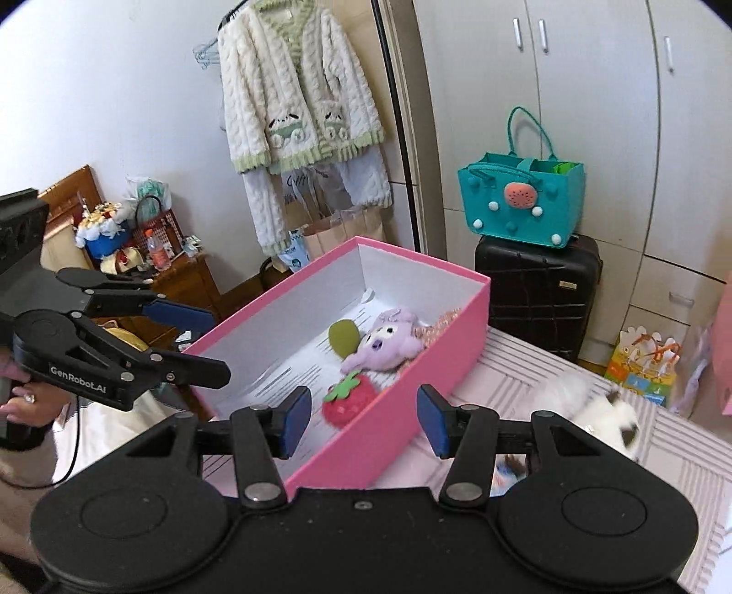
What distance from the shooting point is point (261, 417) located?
0.316 feet

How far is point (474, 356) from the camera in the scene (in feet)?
1.26

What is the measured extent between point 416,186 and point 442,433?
134.0cm

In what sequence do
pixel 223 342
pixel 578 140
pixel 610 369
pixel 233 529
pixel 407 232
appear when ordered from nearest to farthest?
pixel 233 529
pixel 223 342
pixel 578 140
pixel 610 369
pixel 407 232

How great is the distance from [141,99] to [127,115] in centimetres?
9.5

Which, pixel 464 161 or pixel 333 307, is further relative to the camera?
pixel 464 161

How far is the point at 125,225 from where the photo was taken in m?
1.15

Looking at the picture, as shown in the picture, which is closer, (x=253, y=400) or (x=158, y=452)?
(x=158, y=452)

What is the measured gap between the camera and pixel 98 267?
1.14m

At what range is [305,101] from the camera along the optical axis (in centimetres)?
98.8

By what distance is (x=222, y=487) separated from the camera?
1.048 ft

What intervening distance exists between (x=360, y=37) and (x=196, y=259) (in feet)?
3.52

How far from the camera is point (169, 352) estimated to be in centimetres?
17.1

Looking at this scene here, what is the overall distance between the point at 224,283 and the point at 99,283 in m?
1.63

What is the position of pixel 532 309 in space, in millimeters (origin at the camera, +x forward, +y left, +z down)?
(876, -478, -25)

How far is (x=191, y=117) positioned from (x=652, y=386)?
2.14 m

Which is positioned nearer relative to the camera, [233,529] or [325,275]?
[233,529]

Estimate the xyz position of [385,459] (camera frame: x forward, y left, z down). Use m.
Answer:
(0.306, -0.023, 0.135)

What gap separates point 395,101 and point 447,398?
0.78m

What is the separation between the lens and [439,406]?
0.11 meters

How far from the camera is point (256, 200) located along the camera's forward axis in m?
1.12

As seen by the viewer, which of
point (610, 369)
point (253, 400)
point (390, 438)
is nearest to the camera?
point (390, 438)

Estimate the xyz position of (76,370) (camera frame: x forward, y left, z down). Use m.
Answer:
(0.121, 0.137, 0.025)
